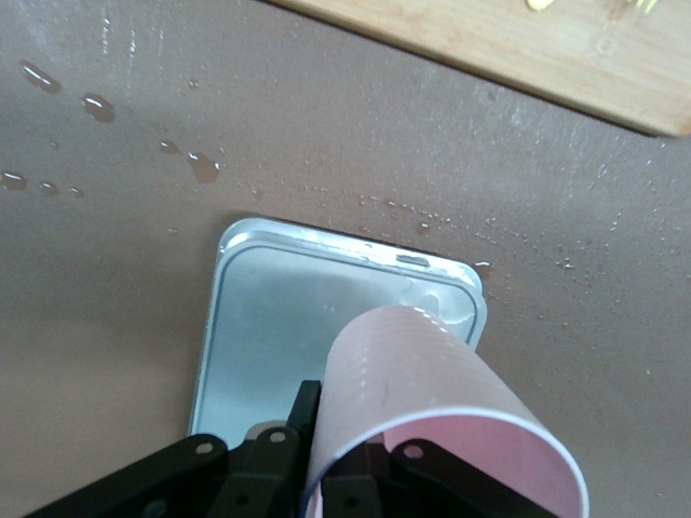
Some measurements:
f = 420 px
> Camera-to-pink cup at (432, 379) range?
0.122m
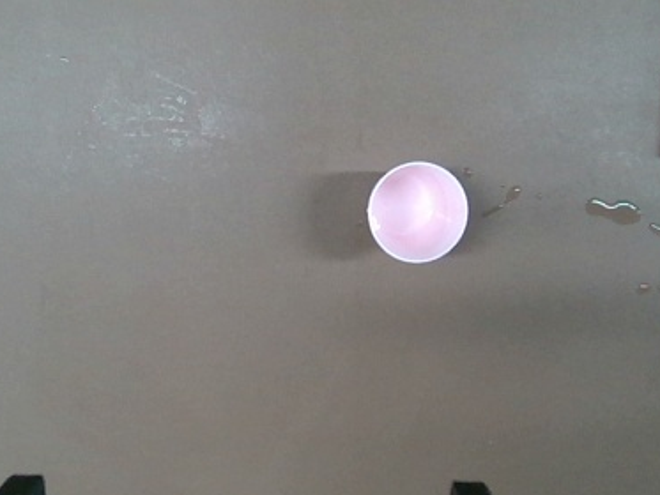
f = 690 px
> Camera-to-cup at (420, 213) range?
0.592m
